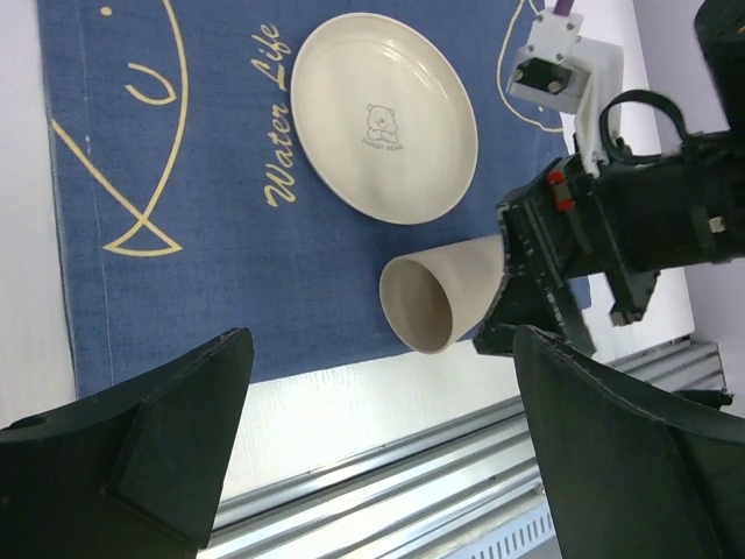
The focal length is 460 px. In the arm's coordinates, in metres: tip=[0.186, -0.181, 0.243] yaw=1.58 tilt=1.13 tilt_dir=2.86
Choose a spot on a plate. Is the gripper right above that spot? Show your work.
Plate: at (384, 117)
Where the gripper would land: (228, 350)
Offset right in the picture ≈ 0.129 m
Offset up in the picture ≈ 0.222 m
Picture right, in the arm's axes = (cos(yaw), sin(yaw)) = (cos(1.58), sin(1.58)) = (-0.009, 1.000)
Picture up, in the arm's axes = (-sin(yaw), cos(yaw)) = (-1.000, -0.009)
Move = offset right × picture right + offset up × picture up = 0.129 × (-0.009, 1.000) + 0.222 × (-1.000, -0.009) = (-0.223, 0.127) m
Goal = tip + move = (0.186, -0.181) + (-0.223, 0.127) = (-0.037, -0.054) m
Length of the move = √((-0.223)² + 0.127²) = 0.257 m
Lined up (within 0.02 m)? 0.257 ≥ 0.02, so no
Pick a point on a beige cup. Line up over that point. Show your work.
Beige cup: at (459, 268)
Where the gripper would land: (228, 350)
Offset right in the picture ≈ 0.161 m
Offset up in the picture ≈ 0.067 m
Picture right, in the arm's axes = (cos(yaw), sin(yaw)) = (cos(1.58), sin(1.58)) = (-0.009, 1.000)
Picture up, in the arm's axes = (-sin(yaw), cos(yaw)) = (-1.000, -0.009)
Move = offset right × picture right + offset up × picture up = 0.161 × (-0.009, 1.000) + 0.067 × (-1.000, -0.009) = (-0.068, 0.160) m
Goal = tip + move = (0.186, -0.181) + (-0.068, 0.160) = (0.118, -0.021) m
Length of the move = √((-0.068)² + 0.160²) = 0.174 m
Already lined up (within 0.02 m)? 0.174 ≥ 0.02, so no
